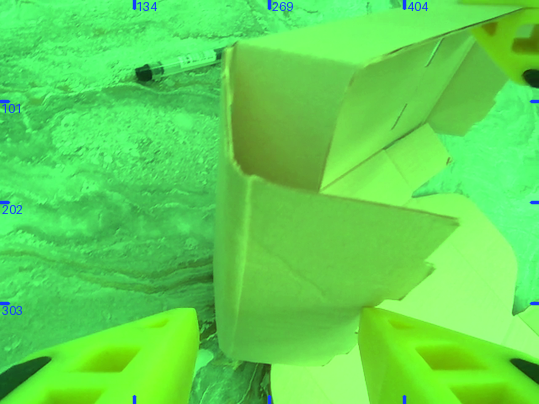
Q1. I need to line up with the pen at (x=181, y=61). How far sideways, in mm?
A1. 58 mm left.

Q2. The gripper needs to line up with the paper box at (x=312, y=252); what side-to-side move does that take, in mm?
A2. 7 mm right.

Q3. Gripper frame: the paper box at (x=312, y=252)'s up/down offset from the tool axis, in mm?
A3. 31 mm up.

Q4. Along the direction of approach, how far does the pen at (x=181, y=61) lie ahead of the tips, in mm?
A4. 146 mm.

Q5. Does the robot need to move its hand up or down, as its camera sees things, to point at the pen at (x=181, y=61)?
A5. Up.

